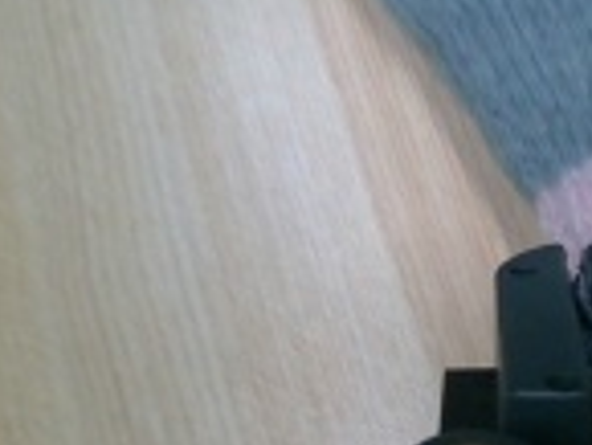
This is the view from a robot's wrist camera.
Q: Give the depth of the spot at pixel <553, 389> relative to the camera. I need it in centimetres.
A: 7.3 centimetres
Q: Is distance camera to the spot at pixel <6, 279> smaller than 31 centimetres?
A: yes
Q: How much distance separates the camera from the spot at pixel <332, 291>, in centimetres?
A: 13.9 centimetres
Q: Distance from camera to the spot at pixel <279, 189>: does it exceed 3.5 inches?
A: yes
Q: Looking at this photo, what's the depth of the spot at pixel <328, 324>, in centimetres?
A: 13.8 centimetres
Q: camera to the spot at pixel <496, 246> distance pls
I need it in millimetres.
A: 131 millimetres
